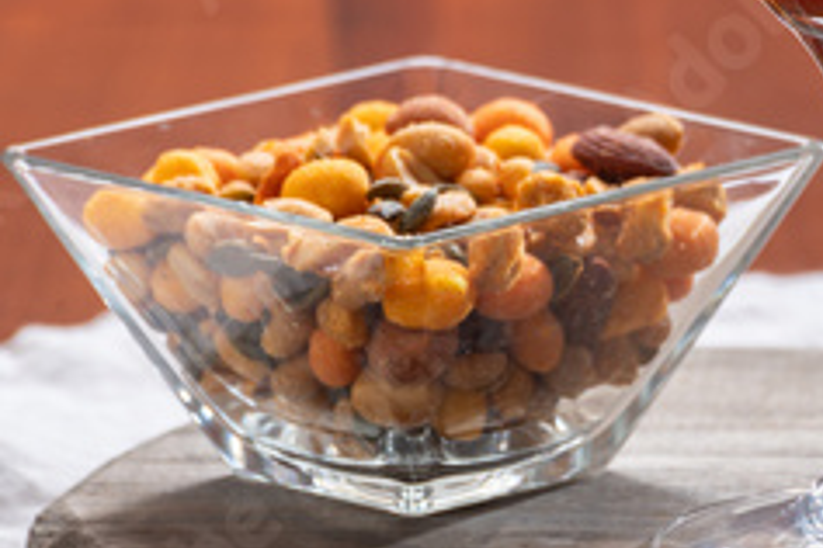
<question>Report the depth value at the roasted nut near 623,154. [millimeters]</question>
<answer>786 millimeters</answer>
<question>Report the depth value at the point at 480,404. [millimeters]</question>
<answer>763 millimeters</answer>
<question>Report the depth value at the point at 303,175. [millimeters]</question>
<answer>770 millimeters</answer>
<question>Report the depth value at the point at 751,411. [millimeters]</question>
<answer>834 millimeters</answer>
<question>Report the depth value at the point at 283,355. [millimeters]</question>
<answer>762 millimeters</answer>
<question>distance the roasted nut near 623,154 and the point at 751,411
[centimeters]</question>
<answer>7.1 centimeters</answer>
